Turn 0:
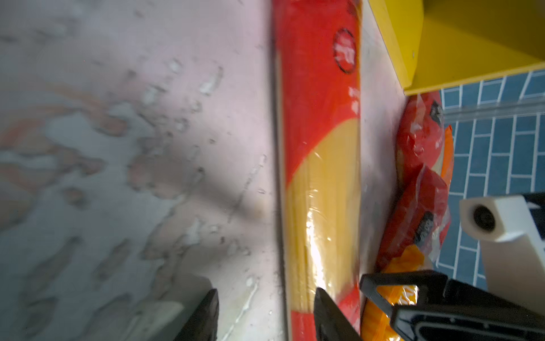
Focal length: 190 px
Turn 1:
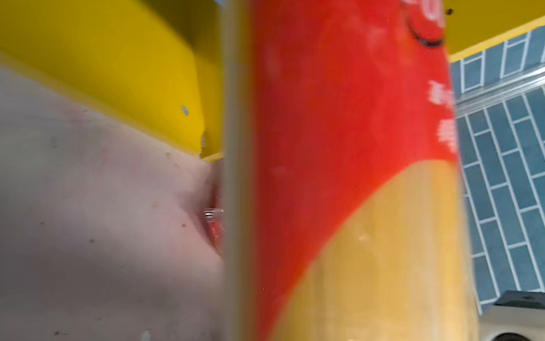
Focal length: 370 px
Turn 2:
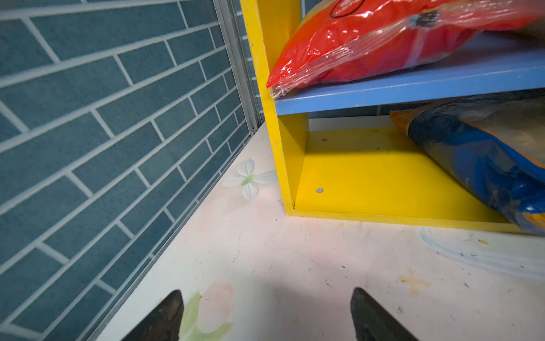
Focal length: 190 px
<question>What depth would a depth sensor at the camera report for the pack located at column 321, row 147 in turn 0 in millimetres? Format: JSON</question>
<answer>{"value_mm": 106}</answer>
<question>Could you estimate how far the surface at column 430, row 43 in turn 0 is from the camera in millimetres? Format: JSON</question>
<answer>{"value_mm": 291}</answer>
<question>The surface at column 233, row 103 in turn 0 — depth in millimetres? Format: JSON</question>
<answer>{"value_mm": 95}</answer>
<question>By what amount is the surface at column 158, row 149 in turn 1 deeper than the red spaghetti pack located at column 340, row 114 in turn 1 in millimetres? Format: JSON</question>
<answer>{"value_mm": 276}</answer>
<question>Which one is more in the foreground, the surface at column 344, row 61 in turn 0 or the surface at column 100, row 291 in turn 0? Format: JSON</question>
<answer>{"value": "surface at column 100, row 291 in turn 0"}</answer>
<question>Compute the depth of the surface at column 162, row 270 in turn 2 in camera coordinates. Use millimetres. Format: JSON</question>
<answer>{"value_mm": 253}</answer>
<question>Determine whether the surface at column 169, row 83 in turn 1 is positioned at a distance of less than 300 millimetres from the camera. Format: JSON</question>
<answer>{"value": false}</answer>
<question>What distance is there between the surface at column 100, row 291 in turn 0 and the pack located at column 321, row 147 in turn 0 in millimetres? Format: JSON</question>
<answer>{"value_mm": 111}</answer>
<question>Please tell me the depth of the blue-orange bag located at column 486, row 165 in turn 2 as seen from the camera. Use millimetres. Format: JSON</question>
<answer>{"value_mm": 184}</answer>
